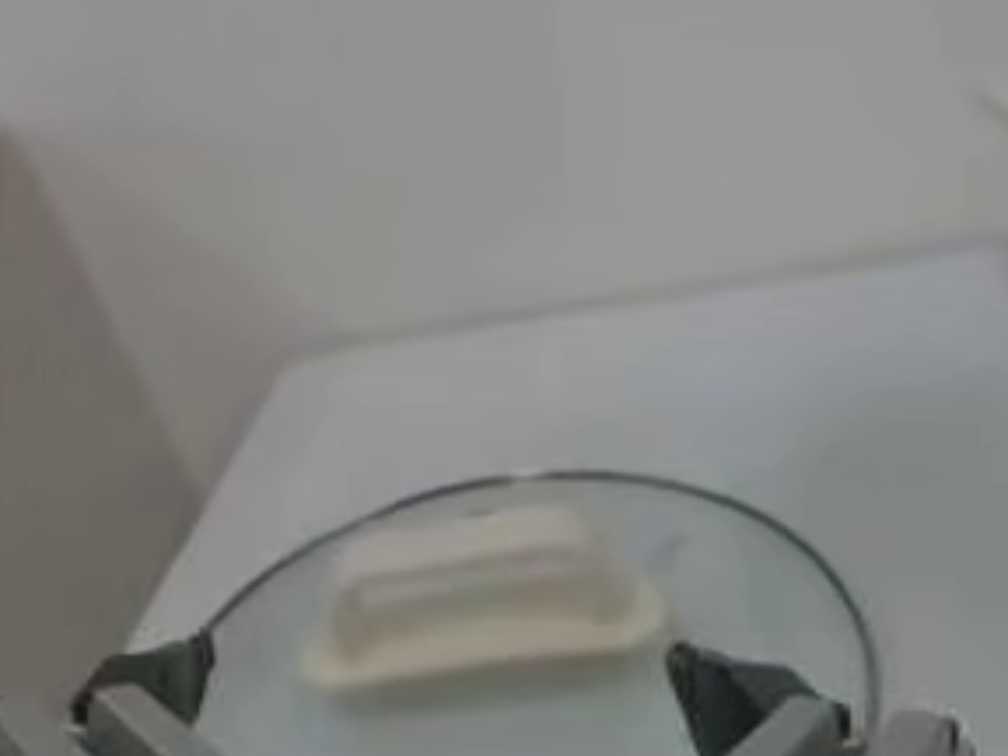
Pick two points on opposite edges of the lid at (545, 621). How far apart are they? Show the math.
Physical size: about 27.2 cm
Edges: (223, 617), (864, 626)
Size in the image = sqrt((864 - 223)^2 + (626 - 617)^2) = 641 px
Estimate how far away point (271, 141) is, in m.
0.745
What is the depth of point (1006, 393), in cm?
53.6
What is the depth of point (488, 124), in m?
0.714
